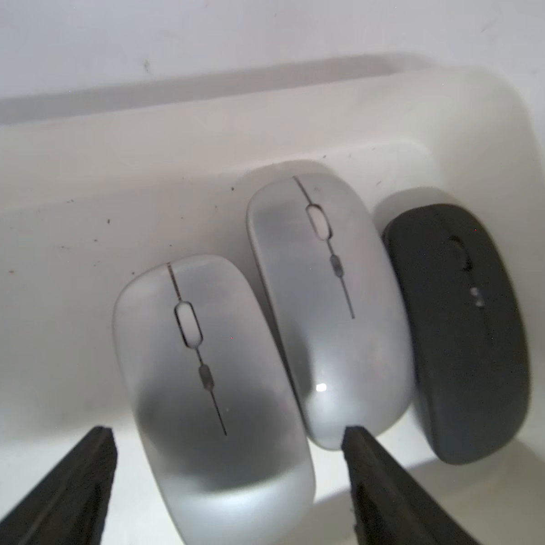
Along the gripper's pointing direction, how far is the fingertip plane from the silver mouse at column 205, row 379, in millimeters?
16 millimeters.
